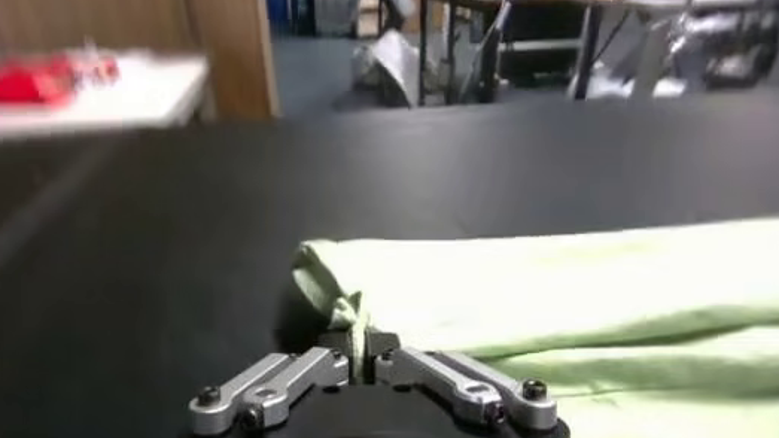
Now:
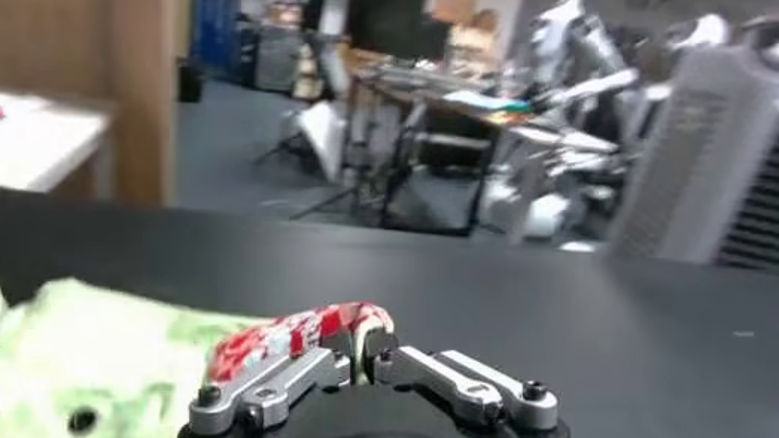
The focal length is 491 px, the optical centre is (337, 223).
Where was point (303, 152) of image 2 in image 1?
[379, 87]
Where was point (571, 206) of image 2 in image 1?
[693, 86]
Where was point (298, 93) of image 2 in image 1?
[361, 31]
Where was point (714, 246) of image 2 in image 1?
out of view
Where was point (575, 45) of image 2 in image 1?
out of view
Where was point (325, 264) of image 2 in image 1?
[485, 141]
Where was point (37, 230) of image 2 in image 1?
[189, 152]
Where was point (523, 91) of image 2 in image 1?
out of view
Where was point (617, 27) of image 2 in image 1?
out of view
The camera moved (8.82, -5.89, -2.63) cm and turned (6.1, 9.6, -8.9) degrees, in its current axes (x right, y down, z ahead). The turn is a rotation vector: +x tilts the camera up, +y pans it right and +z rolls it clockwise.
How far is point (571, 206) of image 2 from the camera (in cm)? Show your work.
In image 1: (693, 86)
Lens distortion: small
With the camera's turn undone = (693, 86) rotated by (-6.1, -9.6, 8.9) degrees = (586, 195)
Shift in x = 586 - 571 = 15 px
Pixels from centre = 586 - 337 = 249 px
Depth = (focal length * move right - pixels from centre * move ahead) / shift = (491 * 8.82 - 249 * (-2.63)) / 15 = (4330.62 - (-654.87)) / 15 = 4985.49 / 15 = 332.4 cm
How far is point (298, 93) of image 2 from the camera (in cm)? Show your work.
In image 1: (361, 31)
Lens distortion: small
With the camera's turn undone = (361, 31) rotated by (-6.1, -9.6, 8.9) degrees = (304, 88)
Shift in x = 304 - 298 = 6 px, too small to triangulate
Estimated depth: about 619.9 cm
